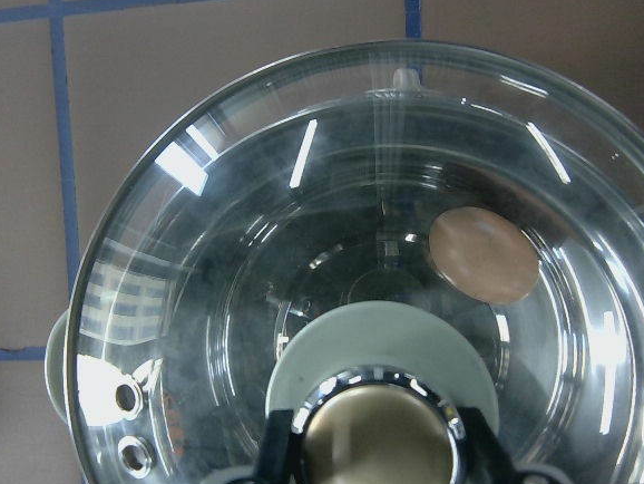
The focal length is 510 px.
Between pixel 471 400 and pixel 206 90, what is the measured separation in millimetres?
274

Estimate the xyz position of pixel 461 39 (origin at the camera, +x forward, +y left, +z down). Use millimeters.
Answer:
(322, -88, -127)

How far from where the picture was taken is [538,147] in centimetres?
19.3

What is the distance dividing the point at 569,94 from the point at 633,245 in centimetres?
6.2

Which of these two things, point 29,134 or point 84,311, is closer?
point 84,311

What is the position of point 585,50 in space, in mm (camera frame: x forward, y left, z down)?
(312, -162, -118)

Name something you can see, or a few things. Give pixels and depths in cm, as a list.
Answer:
- knob (371, 442): 13.4 cm

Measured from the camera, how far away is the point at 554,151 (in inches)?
7.52

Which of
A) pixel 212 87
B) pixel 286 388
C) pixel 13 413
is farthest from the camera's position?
pixel 13 413

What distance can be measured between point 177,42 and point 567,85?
0.26 m

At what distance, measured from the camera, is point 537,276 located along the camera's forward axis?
239mm

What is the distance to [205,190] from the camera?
0.21 metres

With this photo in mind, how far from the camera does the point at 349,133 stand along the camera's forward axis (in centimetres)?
21.4

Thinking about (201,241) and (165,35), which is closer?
(201,241)

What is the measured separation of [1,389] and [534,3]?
1.471 feet

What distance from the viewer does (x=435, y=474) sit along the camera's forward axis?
0.430ft

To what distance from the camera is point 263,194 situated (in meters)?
0.23

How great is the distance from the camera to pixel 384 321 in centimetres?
15.5
